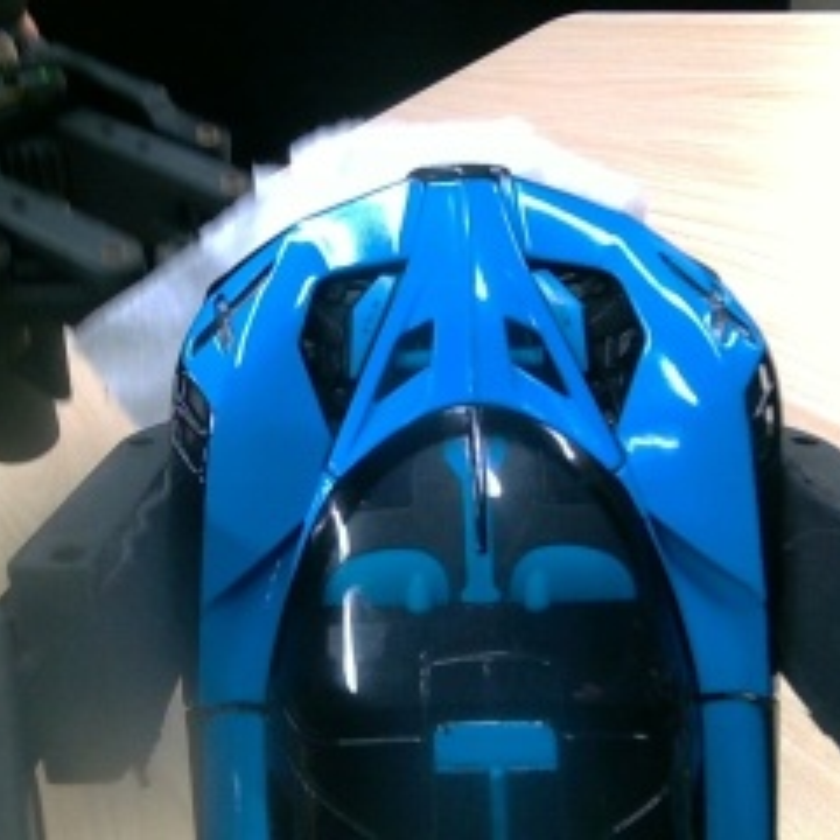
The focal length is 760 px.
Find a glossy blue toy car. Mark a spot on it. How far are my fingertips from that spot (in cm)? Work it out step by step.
Where the fingertips would meet: pixel (453, 478), depth ≈ 11.2 cm
Glossy blue toy car: pixel (474, 393), depth ≈ 7.0 cm
Ahead = object depth - fingertip depth = 7.0 - 11.2 = -4.2 cm
Right of the fingertips ≈ -0.1 cm
Down from the fingertips ≈ -1.1 cm
Total distance = √(ahead² + right² + down²) = √((-4.2)² + (-0.1)² + (-1.1)²) = 4.3 cm
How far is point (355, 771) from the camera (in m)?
0.067
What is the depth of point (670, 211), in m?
0.351
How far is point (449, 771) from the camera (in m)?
0.066
